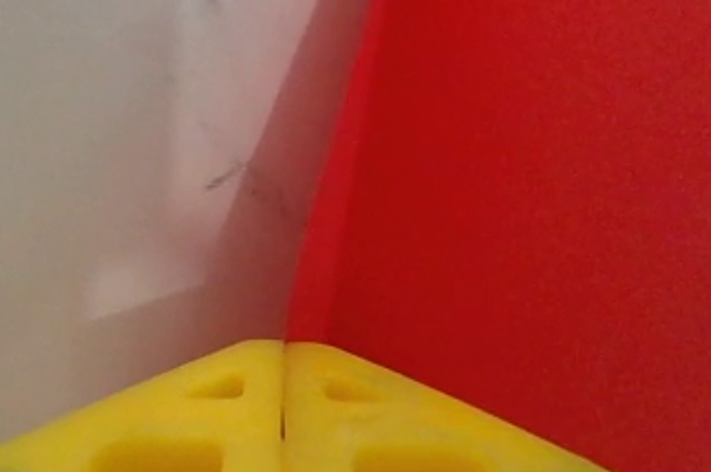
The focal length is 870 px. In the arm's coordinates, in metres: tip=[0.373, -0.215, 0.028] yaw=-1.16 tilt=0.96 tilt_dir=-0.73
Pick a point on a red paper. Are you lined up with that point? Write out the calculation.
Red paper: pixel (610, 217)
Spot straight below the gripper: (167, 345)
Error right in the image ≈ 0.050 m
Error up in the image ≈ 0.012 m
Image right, in the arm's axes = (cos(yaw), sin(yaw)) = (cos(-1.16), sin(-1.16)) = (0.399, -0.917)
Image up, in the arm's axes = (-sin(yaw), cos(yaw)) = (0.917, 0.399)
Move = error right · image right + error up · image up = 0.050 · (0.399, -0.917) + 0.012 · (0.917, 0.399) = (0.031, -0.041) m
Goal = tip + move = (0.373, -0.215) + (0.031, -0.041) = (0.404, -0.256) m
Distance to move = √(0.031² + (-0.041)²) = 0.051 m
Lined up (within 0.02 m)? 0.051 ≥ 0.02, so no
